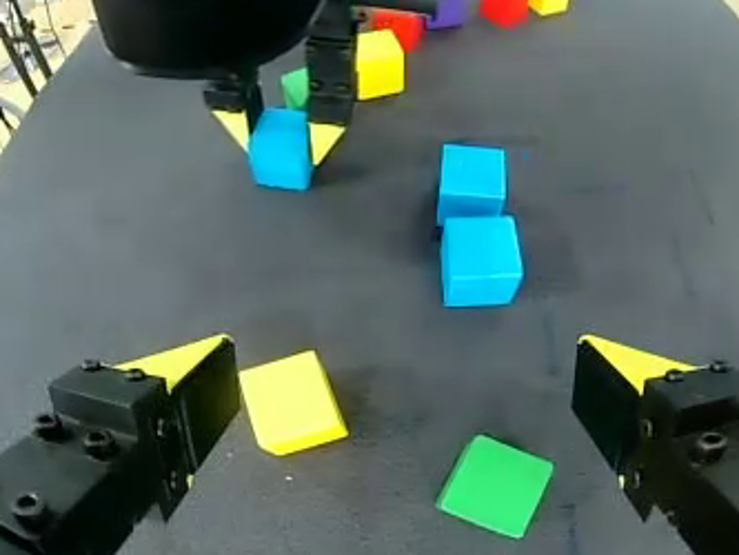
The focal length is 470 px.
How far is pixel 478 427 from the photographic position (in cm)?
18.2

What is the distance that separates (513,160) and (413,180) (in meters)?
0.059

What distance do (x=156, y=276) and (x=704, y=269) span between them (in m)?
0.284

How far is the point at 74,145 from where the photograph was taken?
0.274m

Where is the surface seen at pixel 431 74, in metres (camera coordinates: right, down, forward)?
(0.040, -0.133, 0.287)

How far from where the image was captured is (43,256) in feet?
0.759

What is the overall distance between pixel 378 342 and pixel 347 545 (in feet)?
0.290

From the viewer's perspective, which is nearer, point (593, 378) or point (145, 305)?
point (593, 378)

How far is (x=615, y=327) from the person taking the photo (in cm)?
19.6

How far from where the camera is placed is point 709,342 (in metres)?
0.185

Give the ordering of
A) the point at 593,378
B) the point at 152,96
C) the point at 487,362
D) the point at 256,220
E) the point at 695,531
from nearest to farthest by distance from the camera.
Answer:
the point at 695,531 → the point at 593,378 → the point at 487,362 → the point at 256,220 → the point at 152,96

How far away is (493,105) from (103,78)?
303mm

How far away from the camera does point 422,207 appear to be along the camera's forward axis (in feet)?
0.773

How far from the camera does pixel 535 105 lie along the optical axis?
26.8 cm

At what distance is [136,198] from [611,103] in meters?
0.307

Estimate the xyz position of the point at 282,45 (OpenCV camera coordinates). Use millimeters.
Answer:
(-24, -59, 110)

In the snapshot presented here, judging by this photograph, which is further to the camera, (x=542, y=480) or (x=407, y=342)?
(x=407, y=342)

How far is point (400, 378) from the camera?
7.66 inches

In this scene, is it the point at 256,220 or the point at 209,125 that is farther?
the point at 209,125

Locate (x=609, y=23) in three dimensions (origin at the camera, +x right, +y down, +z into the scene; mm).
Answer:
(200, -207, 313)

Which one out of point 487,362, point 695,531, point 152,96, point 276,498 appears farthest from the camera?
point 152,96

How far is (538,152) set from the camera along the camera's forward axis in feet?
0.817

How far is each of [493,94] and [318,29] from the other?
14.9 centimetres
